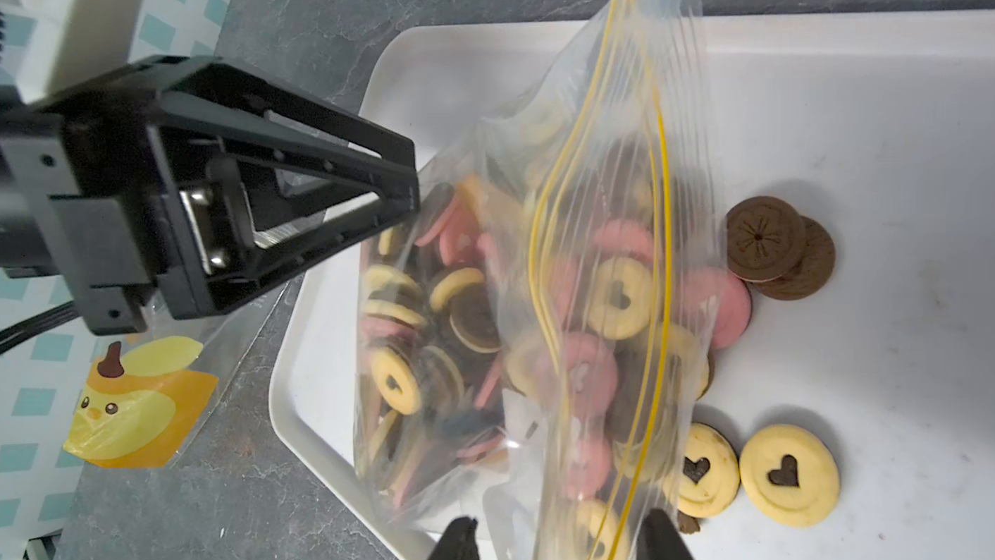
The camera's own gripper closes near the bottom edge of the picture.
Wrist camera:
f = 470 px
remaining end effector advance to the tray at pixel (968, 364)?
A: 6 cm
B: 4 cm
A: 6 cm
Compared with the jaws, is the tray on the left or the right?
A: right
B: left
A: right
